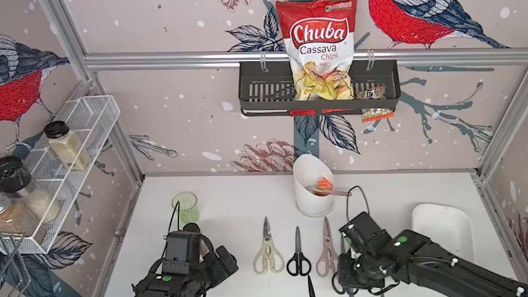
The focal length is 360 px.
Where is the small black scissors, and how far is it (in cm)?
(299, 265), 100.2 cm
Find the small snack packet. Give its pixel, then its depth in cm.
(369, 114), 91.1 cm
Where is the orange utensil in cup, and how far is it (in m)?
(324, 186), 1.096 m
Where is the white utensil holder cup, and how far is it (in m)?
(314, 183), 1.129 m
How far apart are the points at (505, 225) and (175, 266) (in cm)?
101.2
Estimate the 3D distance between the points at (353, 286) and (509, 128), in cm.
75.6
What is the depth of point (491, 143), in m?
1.188
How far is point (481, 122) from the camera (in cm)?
116.8
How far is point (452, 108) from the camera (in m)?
1.132
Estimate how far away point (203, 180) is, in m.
1.237
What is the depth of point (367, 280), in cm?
72.3
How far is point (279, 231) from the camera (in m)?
1.083
